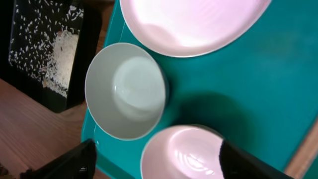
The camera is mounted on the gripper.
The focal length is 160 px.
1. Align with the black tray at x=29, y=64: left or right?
left
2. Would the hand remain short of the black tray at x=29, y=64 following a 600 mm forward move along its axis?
No
